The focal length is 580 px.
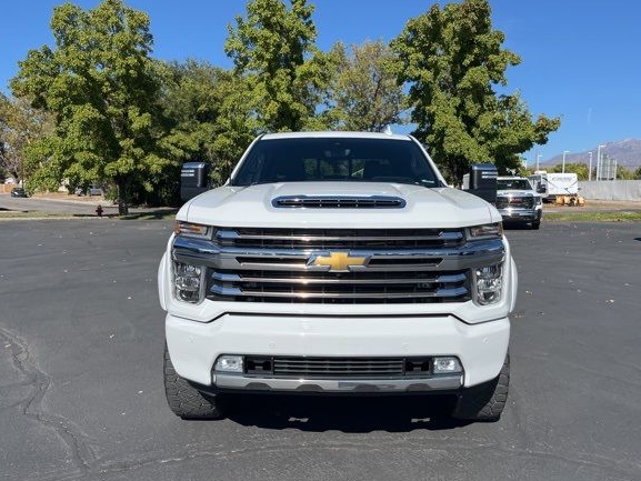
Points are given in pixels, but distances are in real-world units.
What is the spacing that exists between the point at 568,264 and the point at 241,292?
958cm

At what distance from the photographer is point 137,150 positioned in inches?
1215

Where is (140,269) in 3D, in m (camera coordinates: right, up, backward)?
(-3.26, -0.52, -10.65)

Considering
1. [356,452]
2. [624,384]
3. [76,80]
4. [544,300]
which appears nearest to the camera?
[356,452]

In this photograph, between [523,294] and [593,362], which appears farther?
[523,294]

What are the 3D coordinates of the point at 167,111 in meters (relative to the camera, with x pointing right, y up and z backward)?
(-10.13, 8.52, -38.72)

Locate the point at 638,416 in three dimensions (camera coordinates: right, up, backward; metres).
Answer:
(2.19, -1.21, -3.99)

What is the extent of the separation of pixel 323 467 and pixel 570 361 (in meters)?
2.88

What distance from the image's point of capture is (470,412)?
12.2 feet

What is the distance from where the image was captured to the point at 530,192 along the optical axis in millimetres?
21027

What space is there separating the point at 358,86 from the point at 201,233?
3862 cm

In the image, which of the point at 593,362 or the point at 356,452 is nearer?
the point at 356,452

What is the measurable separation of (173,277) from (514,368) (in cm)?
308

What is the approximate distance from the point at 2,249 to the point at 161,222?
11.5m

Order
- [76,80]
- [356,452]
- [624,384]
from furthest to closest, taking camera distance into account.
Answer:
[76,80]
[624,384]
[356,452]

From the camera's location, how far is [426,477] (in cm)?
318

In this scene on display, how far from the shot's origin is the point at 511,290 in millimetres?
3460

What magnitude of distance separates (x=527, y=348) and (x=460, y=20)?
2686 centimetres

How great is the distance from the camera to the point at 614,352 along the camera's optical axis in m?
5.43

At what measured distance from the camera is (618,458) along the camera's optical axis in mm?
3388

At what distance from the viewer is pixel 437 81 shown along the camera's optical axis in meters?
30.2

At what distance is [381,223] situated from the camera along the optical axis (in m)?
3.13
